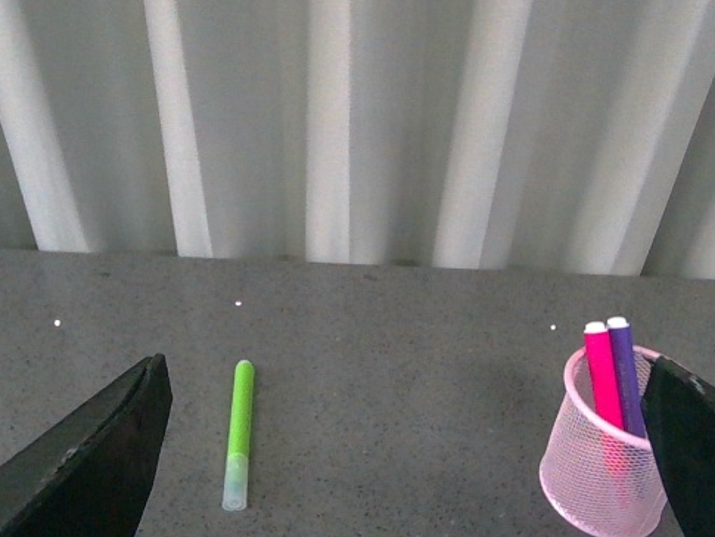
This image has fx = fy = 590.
**Question:** Please tell me the depth of point (622, 185) as seen from the camera.
**Answer:** 61.3 centimetres.

**Question:** camera to point (30, 502) longer than camera to point (394, 331)?
**Answer:** No.

**Question:** what depth is point (52, 309) at
**Answer:** 56.6 centimetres.

**Question:** Which is more close to camera, point (180, 369) or point (581, 108)?
**Answer:** Point (180, 369).

**Question:** the depth at point (705, 337)?
**Answer:** 58.8 centimetres.

